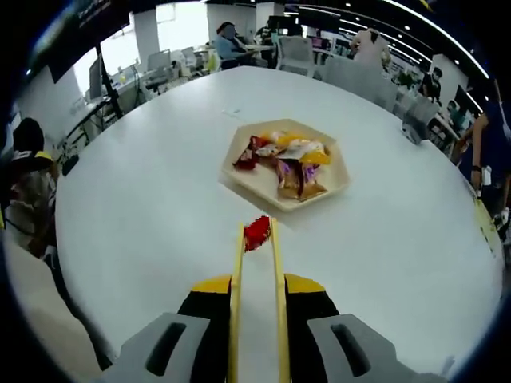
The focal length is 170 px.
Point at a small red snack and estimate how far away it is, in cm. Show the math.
Position in the image: (256, 233)
Edge pixels: (256, 220), (257, 247)
Size in pixels = √((257 - 256)² + (247 - 220)²) = 27 px
Physical size ≈ 2.3 cm
Distance from the camera = focal length · physical size / size in pixels = 170 · 2.3 / 27 = 14.5 cm
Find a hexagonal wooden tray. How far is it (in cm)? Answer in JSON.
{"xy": [261, 181], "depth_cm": 26.0}
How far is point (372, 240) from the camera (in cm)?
20.7
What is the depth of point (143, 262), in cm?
18.2
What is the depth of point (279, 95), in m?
0.493
